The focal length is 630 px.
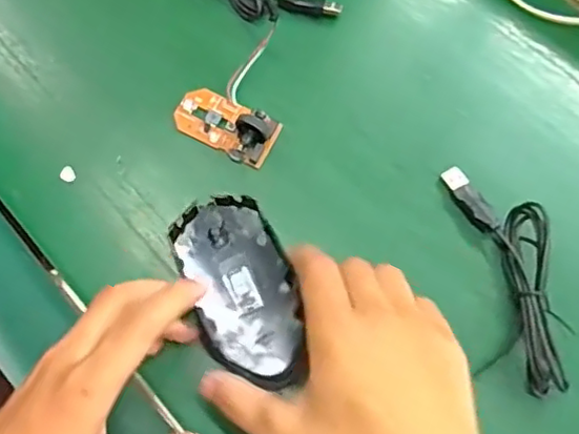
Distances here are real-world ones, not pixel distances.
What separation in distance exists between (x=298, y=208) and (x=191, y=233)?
0.070 meters

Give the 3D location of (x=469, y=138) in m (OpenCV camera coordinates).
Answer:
(0.117, -0.053, 0.427)

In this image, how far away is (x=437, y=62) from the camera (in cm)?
45.2

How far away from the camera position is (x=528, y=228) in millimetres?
403

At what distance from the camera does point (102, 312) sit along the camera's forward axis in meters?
0.314

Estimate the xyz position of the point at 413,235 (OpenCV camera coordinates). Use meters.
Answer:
(0.075, 0.010, 0.405)

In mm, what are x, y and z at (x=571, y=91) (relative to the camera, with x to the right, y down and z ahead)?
(190, -87, 444)

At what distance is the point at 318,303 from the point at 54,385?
12.8cm

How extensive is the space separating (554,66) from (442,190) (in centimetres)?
12.8

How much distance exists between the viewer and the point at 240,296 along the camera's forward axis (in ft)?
1.242

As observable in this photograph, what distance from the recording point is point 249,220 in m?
0.398

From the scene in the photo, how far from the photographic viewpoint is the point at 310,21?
0.459m

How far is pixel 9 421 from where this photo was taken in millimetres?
284

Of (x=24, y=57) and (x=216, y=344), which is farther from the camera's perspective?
(x=24, y=57)

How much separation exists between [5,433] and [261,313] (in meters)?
0.152

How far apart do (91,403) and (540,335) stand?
247mm

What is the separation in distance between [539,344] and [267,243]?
16.2 centimetres

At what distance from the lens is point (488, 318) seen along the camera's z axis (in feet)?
1.297

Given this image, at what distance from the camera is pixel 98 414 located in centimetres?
28.6
